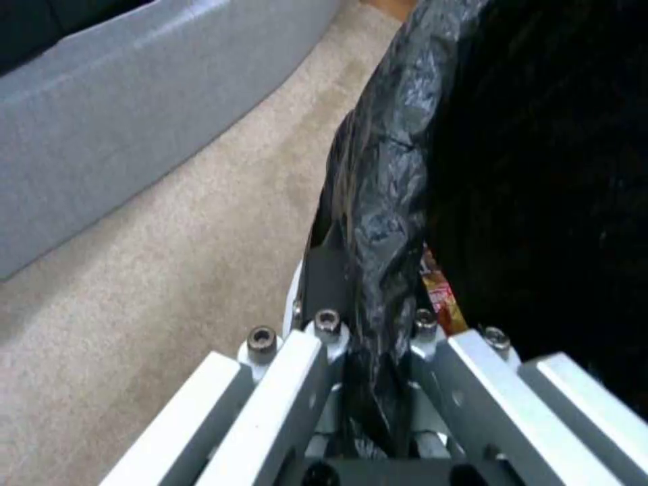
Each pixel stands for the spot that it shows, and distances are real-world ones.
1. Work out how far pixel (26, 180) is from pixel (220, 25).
around 294 millimetres
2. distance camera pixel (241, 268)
around 493 millimetres
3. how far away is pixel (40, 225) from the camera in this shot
around 429 millimetres
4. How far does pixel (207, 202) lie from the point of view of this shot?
around 537 millimetres
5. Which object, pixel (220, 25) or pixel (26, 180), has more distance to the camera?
pixel (220, 25)
